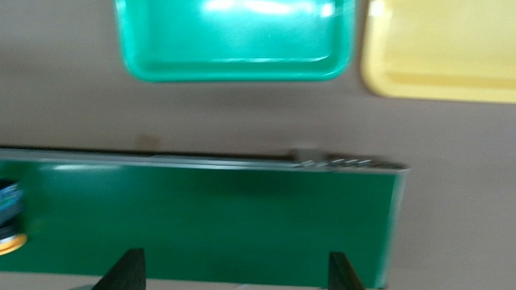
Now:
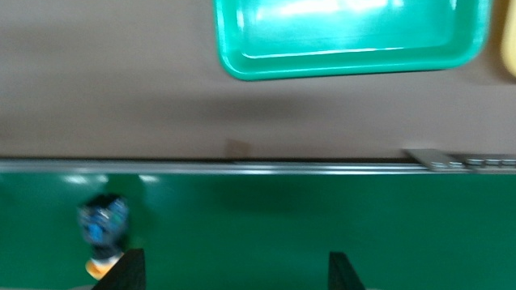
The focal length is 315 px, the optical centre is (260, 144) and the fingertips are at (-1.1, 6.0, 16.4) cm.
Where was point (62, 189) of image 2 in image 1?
out of view
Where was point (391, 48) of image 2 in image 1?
[278, 59]
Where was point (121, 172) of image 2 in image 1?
[17, 160]
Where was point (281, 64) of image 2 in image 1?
[183, 69]
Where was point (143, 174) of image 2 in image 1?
[40, 162]
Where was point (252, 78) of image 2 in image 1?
[156, 80]
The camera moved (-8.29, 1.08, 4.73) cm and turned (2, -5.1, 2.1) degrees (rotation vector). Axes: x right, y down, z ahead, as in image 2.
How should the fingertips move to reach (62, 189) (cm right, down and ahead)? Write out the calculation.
In image 1: out of view, so can't triangulate
Estimated depth: about 32.5 cm
Right of the camera: about -20.7 cm
Down from the camera: about 4.6 cm
Offset = (right, down, depth) - fingertips = (-20.7, 4.6, 32.5) - (-1.1, 6.0, 16.4) = (-19.6, -1.4, 16.1) cm
Between the fingers? no
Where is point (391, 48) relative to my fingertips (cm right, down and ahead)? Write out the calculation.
In image 1: (278, 59)
Lens distortion: small
Without the rotation = (278, 59) rotated by (-2, 5.1, -2.1) degrees = (303, 69)
Shift in x = 303 - 391 = -88 px
Pixels from centre = 303 - 260 = 43 px
Depth = (focal length * move right - pixels from centre * move ahead) / shift = (315 * (-8.29) - 43 * 4.73) / (-88) = (-2611.35 - 203.39) / (-88) = -2814.74 / (-88) = 32.0 cm
Right of the camera: about 13.4 cm
Down from the camera: about -9.9 cm
Offset = (right, down, depth) - fingertips = (13.4, -9.9, 32.0) - (-1.1, 6.0, 16.4) = (14.5, -15.9, 15.6) cm
Between the fingers? no
